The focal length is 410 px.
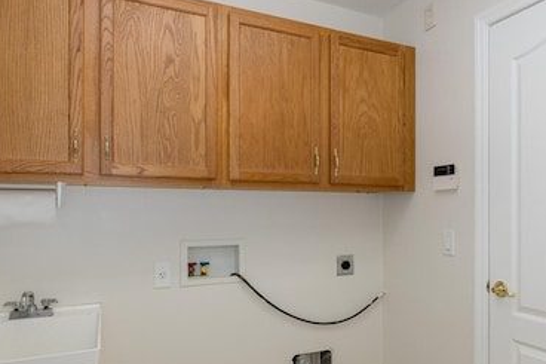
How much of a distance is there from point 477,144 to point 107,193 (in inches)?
68.5

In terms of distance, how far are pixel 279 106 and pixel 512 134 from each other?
104 cm

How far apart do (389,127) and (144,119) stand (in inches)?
48.2

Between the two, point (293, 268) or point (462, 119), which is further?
point (293, 268)

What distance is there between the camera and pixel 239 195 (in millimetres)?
2258

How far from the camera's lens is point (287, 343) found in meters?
2.30

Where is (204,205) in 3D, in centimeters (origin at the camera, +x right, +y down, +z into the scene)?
(-34, 13, 219)

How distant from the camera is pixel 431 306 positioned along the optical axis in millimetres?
2095

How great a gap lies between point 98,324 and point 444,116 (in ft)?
6.16

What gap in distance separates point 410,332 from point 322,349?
0.53 metres

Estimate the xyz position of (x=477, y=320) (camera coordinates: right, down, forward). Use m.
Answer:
(0.96, 0.64, 1.78)

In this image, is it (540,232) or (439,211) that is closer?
(540,232)

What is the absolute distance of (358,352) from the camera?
2.45 meters

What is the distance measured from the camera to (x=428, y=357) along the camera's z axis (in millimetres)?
2096

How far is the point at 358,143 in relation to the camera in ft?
6.98

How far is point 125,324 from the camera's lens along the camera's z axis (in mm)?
2021

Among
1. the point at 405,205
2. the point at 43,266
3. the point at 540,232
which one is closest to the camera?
the point at 540,232

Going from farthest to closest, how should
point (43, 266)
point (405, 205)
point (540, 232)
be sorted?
point (405, 205), point (43, 266), point (540, 232)

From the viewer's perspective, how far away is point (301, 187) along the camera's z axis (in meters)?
2.04

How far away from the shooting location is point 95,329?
5.95ft

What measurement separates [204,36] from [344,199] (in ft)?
3.92

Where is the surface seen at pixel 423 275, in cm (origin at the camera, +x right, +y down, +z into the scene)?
(84, 52, 216)

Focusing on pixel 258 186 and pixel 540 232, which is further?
pixel 258 186
